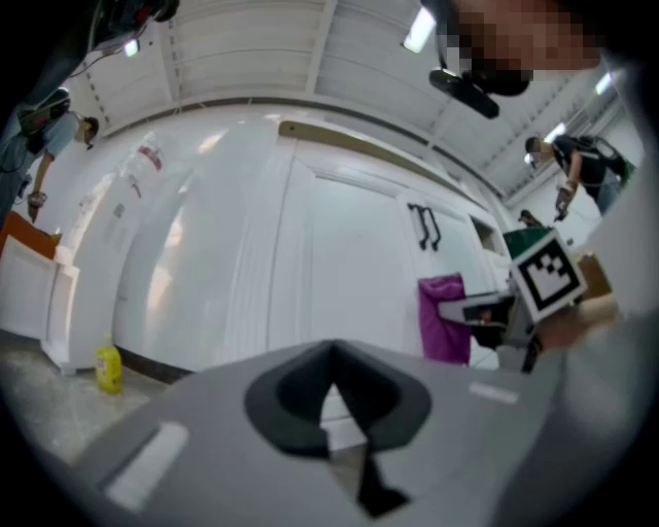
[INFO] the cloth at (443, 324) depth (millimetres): 190
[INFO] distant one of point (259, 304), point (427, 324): point (427, 324)
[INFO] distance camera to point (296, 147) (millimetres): 302
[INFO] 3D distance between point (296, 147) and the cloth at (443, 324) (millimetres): 446
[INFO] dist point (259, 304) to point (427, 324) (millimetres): 238
